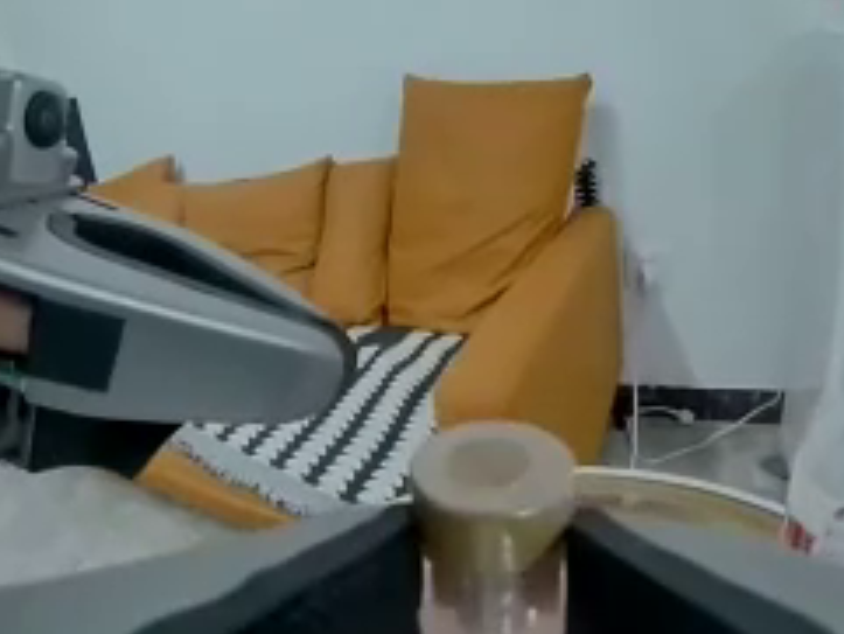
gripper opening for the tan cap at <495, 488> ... 3.2 cm
